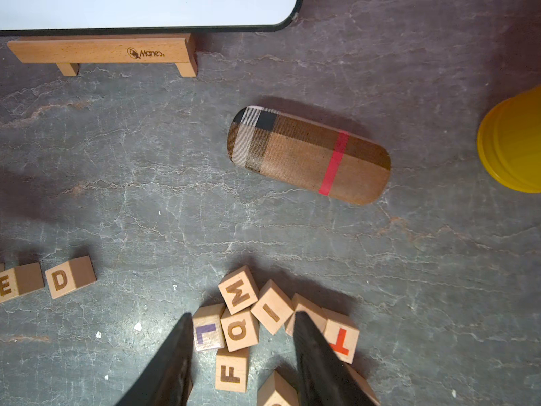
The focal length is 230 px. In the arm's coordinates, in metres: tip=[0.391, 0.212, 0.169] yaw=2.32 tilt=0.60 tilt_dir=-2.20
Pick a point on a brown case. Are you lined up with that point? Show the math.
Brown case: pixel (307, 154)
Going straight down, the gripper lands at: (261, 268)
Offset right in the picture ~ 0.046 m
Offset up in the picture ~ 0.106 m
Picture right, in the arm's axes = (cos(yaw), sin(yaw)) = (cos(2.32), sin(2.32)) = (-0.681, 0.732)
Picture up, in the arm's axes = (-sin(yaw), cos(yaw)) = (-0.732, -0.681)
Move = offset right * picture right + offset up * picture up = 0.046 * (-0.681, 0.732) + 0.106 * (-0.732, -0.681) = (-0.109, -0.039) m
Goal = tip + move = (0.391, 0.212) + (-0.109, -0.039) = (0.282, 0.173) m
Distance to move = sqrt((-0.109)**2 + (-0.039)**2) = 0.116 m
Lined up (within 0.02 m)? 0.116 >= 0.02, so no
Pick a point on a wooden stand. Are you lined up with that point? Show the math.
Wooden stand: pixel (147, 48)
Going straight down, the gripper lands at: (261, 268)
Offset right in the picture ~ -0.107 m
Offset up in the picture ~ 0.203 m
Picture right, in the arm's axes = (cos(yaw), sin(yaw)) = (cos(2.32), sin(2.32)) = (-0.681, 0.732)
Picture up, in the arm's axes = (-sin(yaw), cos(yaw)) = (-0.732, -0.681)
Move = offset right * picture right + offset up * picture up = -0.107 * (-0.681, 0.732) + 0.203 * (-0.732, -0.681) = (-0.076, -0.217) m
Goal = tip + move = (0.391, 0.212) + (-0.076, -0.217) = (0.315, -0.005) m
Distance to move = sqrt((-0.076)**2 + (-0.217)**2) = 0.230 m
Lined up (within 0.02 m)? 0.230 >= 0.02, so no
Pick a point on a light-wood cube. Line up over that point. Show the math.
Light-wood cube: pixel (239, 291)
Going straight down, the gripper lands at: (261, 268)
Offset right in the picture ~ -0.019 m
Offset up in the picture ~ -0.016 m
Picture right, in the arm's axes = (cos(yaw), sin(yaw)) = (cos(2.32), sin(2.32)) = (-0.681, 0.732)
Picture up, in the arm's axes = (-sin(yaw), cos(yaw)) = (-0.732, -0.681)
Move = offset right * picture right + offset up * picture up = -0.019 * (-0.681, 0.732) + (-0.016) * (-0.732, -0.681) = (0.025, -0.003) m
Goal = tip + move = (0.391, 0.212) + (0.025, -0.003) = (0.416, 0.209) m
Distance to move = sqrt(0.025**2 + (-0.003)**2) = 0.025 m
Lined up before the move (within 0.02 m)? 0.025 >= 0.02, so no
